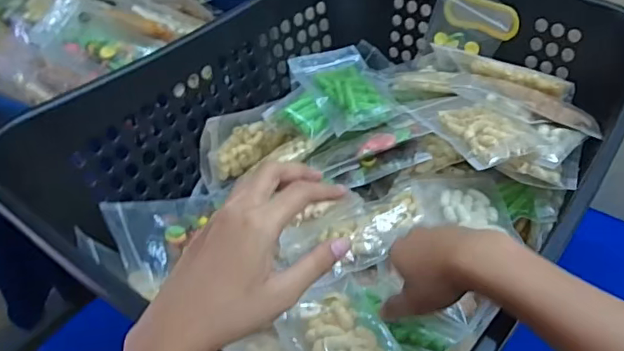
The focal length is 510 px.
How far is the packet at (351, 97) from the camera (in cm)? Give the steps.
Edge pixels: (314, 54), (375, 128)
True size ≈ 12.4 cm
Apparent size = sqrt((375 - 314)^2 + (128 - 54)^2) = 96 px
Depth = focal length * true size / apparent size = 510 * 12.4 / 96 = 65.9 cm
